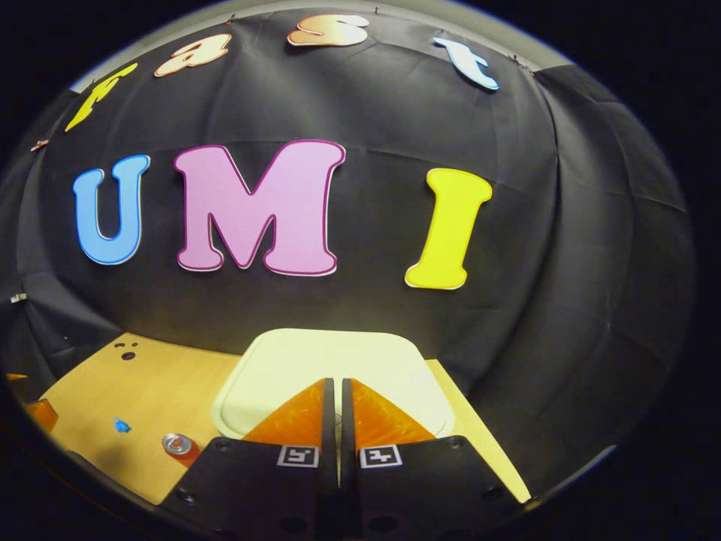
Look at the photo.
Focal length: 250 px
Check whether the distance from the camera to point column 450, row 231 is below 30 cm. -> No.
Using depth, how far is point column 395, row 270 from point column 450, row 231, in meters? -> 0.150
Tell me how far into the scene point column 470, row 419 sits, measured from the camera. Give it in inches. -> 16.4
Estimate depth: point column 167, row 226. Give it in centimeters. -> 39.3
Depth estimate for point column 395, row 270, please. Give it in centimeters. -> 49.8
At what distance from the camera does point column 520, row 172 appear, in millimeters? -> 448
